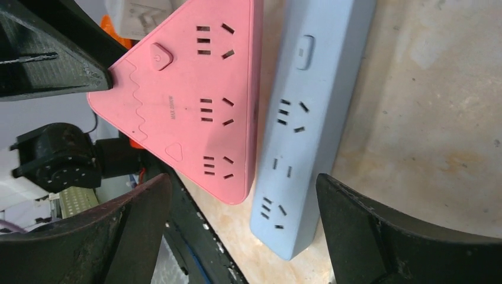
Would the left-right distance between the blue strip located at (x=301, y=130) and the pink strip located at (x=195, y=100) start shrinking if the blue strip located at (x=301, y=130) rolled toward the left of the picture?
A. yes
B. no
A
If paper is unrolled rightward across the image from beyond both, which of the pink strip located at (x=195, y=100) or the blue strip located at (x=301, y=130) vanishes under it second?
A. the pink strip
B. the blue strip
B
